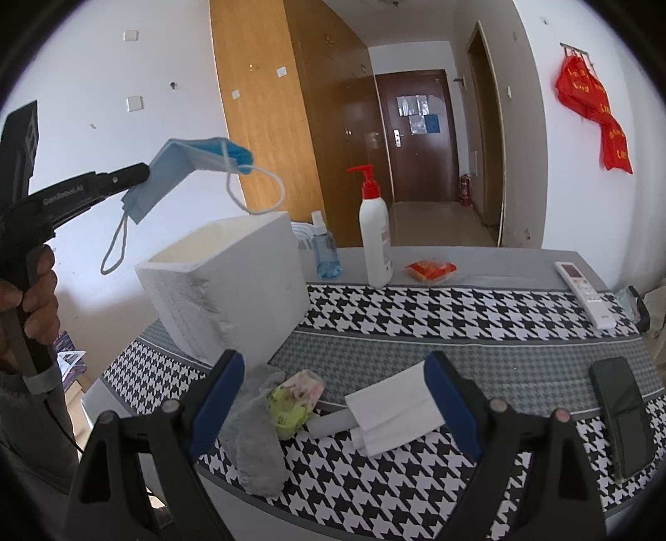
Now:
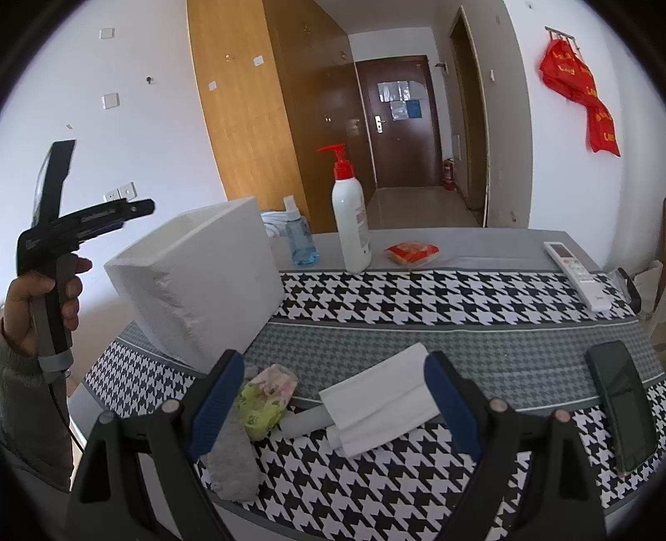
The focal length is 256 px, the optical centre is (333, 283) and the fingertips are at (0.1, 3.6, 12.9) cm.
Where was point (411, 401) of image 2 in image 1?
[428, 408]
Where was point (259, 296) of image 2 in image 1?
[287, 306]
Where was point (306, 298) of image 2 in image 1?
[330, 309]
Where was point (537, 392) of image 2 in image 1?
[542, 402]
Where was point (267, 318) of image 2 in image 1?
[293, 327]
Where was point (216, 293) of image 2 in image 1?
[250, 301]
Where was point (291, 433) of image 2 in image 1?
[317, 434]
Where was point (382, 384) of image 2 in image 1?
[403, 391]
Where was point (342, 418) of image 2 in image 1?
[365, 421]
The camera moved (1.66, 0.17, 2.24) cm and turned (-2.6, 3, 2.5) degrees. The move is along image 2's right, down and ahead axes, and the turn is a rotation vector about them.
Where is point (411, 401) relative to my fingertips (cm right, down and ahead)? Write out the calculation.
In image 1: (428, 408)
Lens distortion: too large to triangulate
Estimated depth ≈ 19.7 cm
Right of the camera ≈ 6.7 cm
Down from the camera ≈ 10.2 cm
Offset = (right, down, depth) - fingertips = (6.7, 10.2, 19.7) - (0.1, 3.6, 12.9) = (6.6, 6.6, 6.8) cm
Between the fingers? no
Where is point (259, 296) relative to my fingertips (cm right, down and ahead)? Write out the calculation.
In image 1: (287, 306)
Lens distortion: too large to triangulate
Estimated depth ≈ 32.4 cm
Right of the camera ≈ -9.7 cm
Down from the camera ≈ 1.8 cm
Offset = (right, down, depth) - fingertips = (-9.7, 1.8, 32.4) - (0.1, 3.6, 12.9) = (-9.8, -1.8, 19.5) cm
Between the fingers? no
